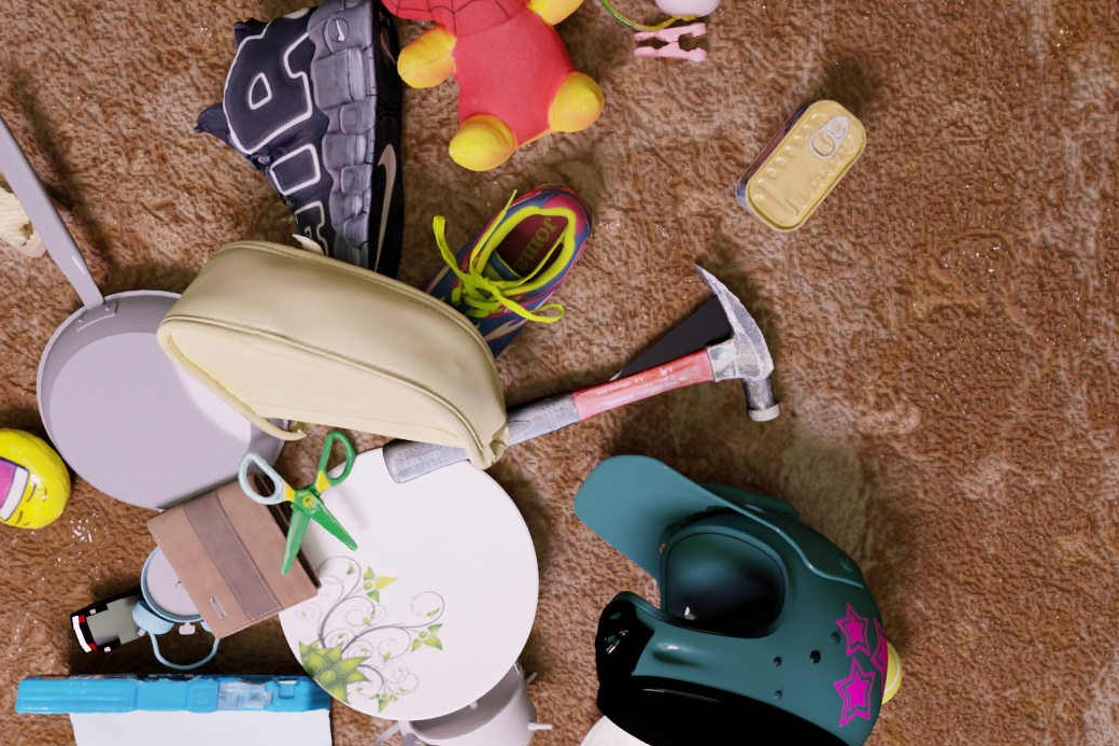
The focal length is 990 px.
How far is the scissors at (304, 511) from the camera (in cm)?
81.1
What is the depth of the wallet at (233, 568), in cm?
82.0
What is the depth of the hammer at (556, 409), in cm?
81.0
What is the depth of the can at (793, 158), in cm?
75.8
